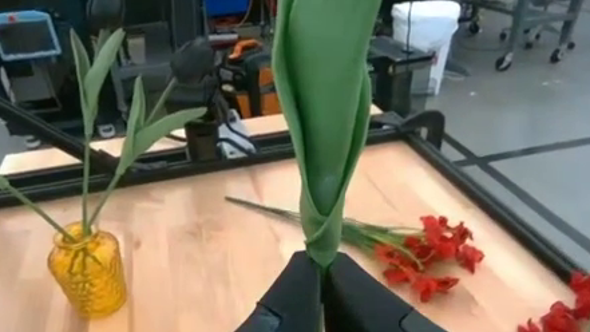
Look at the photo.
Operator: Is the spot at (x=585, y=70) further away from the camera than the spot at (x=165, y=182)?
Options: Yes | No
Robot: Yes
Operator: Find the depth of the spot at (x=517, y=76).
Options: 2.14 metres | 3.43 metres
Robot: 3.43 metres
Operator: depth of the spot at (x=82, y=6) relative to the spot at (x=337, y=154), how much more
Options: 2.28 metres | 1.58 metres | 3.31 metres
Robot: 2.28 metres
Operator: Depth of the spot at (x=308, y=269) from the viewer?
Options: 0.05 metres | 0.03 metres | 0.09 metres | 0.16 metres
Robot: 0.09 metres
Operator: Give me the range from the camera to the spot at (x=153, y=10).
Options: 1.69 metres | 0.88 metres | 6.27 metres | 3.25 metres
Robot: 3.25 metres
